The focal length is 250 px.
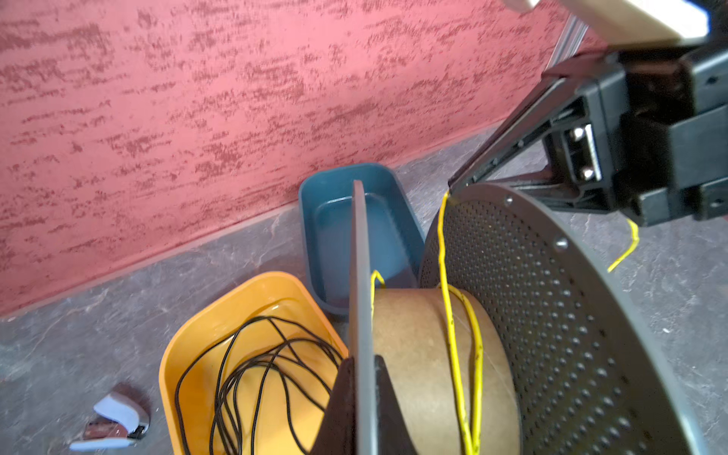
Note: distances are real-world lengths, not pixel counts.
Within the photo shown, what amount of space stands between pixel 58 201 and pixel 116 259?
0.125m

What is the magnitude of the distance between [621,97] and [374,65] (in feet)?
1.191

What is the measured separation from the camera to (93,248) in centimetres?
39.6

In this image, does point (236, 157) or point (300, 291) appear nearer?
point (300, 291)

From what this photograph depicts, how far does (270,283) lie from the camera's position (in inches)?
13.01

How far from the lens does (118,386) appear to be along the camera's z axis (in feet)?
1.033

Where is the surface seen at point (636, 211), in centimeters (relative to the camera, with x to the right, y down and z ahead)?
(12.8, -0.6, 11.8)

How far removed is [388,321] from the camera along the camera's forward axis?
0.110 meters

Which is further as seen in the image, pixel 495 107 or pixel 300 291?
pixel 495 107

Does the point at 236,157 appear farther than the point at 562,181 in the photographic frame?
Yes

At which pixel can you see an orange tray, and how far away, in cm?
[189,355], 29.2 cm

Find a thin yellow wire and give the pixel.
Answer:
(448, 315)

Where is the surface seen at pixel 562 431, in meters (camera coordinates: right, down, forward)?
(0.062, 0.059, 0.079)

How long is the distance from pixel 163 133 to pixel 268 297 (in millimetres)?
245

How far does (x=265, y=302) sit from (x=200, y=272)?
144mm

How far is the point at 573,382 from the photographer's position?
0.076 metres

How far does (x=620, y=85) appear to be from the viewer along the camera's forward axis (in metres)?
0.109

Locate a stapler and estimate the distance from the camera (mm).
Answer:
[114, 421], 277 mm

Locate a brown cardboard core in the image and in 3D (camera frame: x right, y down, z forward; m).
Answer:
(413, 355), at (0.021, 0.048, 0.102)

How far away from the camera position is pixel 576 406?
0.244ft

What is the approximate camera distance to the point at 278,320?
347mm
